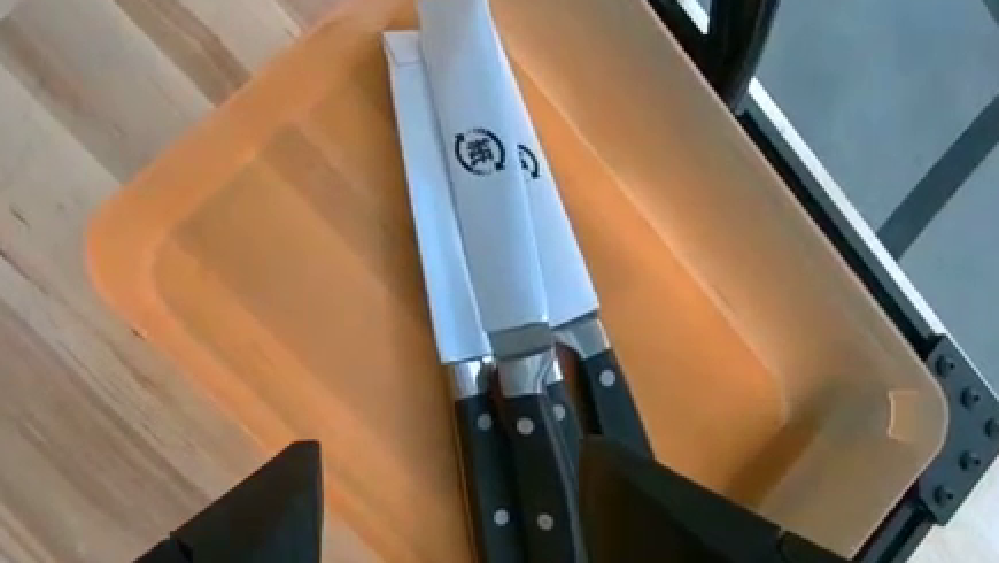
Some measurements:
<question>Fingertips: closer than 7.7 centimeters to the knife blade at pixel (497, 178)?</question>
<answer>No.</answer>
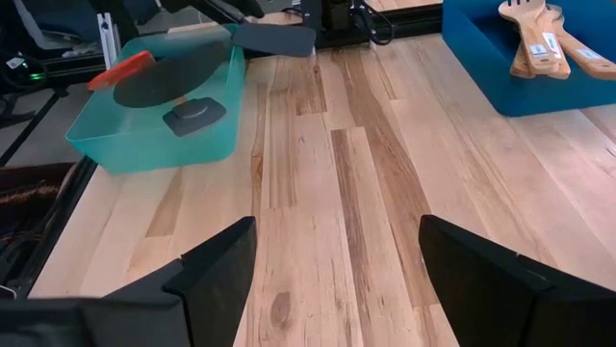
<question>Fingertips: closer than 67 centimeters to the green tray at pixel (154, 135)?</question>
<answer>Yes.</answer>
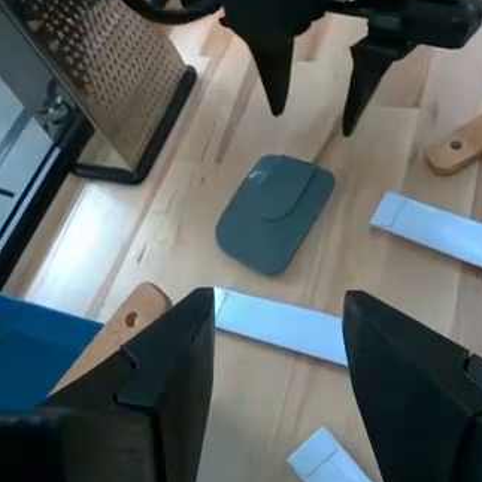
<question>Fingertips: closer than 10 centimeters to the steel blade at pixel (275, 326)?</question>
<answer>No.</answer>
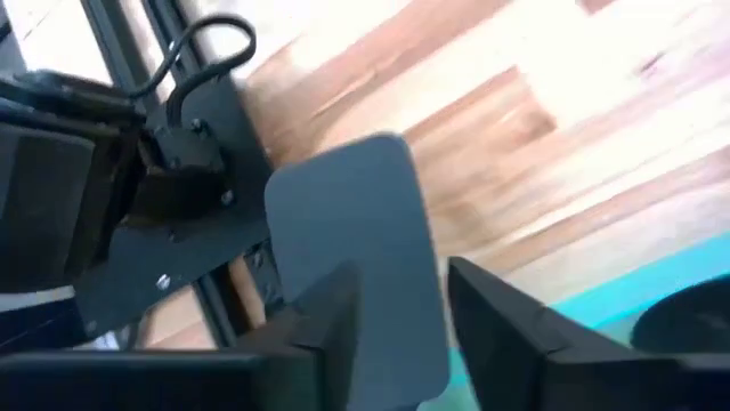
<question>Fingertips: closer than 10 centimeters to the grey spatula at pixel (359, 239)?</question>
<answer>Yes.</answer>
